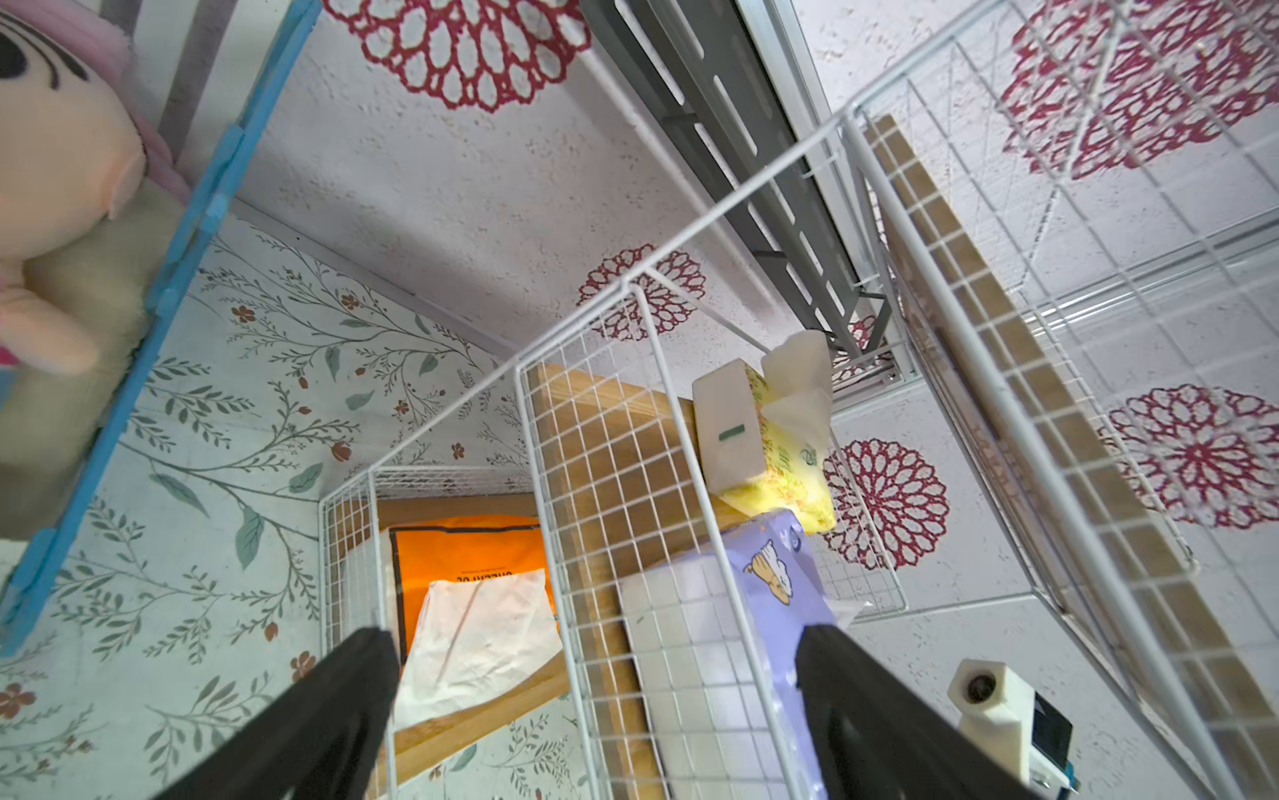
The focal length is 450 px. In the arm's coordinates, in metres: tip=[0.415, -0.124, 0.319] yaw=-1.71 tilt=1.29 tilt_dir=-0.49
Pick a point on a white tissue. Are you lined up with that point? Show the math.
White tissue: at (486, 637)
Where the gripper would land if it went straight down: (194, 722)
Offset right in the picture ~ 0.130 m
Offset up in the picture ~ 0.050 m
Picture right, in the arm's axes = (cos(yaw), sin(yaw)) = (cos(-1.71), sin(-1.71)) = (-0.139, -0.990)
Picture up, in the arm's axes = (-sin(yaw), cos(yaw)) = (0.990, -0.139)
Move = offset right * picture right + offset up * picture up = 0.130 * (-0.139, -0.990) + 0.050 * (0.990, -0.139) = (0.031, -0.136) m
Goal = tip + move = (0.415, -0.124) + (0.031, -0.136) = (0.446, -0.260) m
Distance to move = sqrt(0.031**2 + (-0.136)**2) = 0.139 m
Lined up (within 0.02 m)? 0.139 >= 0.02, so no
